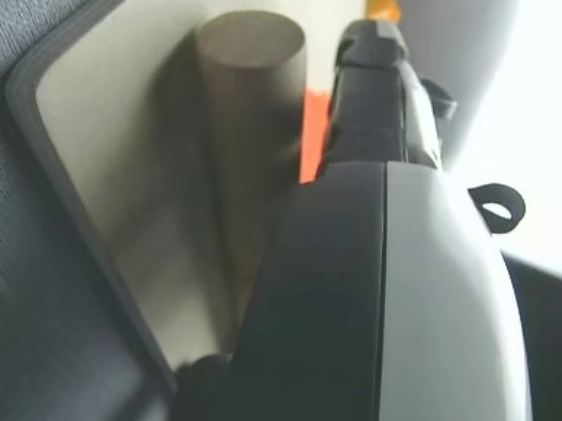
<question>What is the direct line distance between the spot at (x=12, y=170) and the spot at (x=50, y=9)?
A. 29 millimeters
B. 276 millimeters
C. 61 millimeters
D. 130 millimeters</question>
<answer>A.</answer>
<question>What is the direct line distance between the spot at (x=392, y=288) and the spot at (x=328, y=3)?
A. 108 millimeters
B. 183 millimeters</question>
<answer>B.</answer>
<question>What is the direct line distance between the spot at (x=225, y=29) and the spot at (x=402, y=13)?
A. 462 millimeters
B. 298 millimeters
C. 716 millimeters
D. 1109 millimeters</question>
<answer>B.</answer>
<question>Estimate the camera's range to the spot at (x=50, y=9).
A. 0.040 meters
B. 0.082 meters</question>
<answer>B.</answer>
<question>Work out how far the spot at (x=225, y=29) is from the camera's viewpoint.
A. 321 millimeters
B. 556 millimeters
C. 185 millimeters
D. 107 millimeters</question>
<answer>D.</answer>
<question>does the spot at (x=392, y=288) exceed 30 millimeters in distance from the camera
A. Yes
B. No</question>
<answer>A.</answer>
